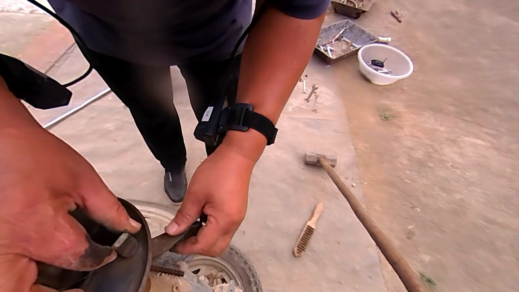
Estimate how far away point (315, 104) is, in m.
1.373
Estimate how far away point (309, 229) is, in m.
0.929
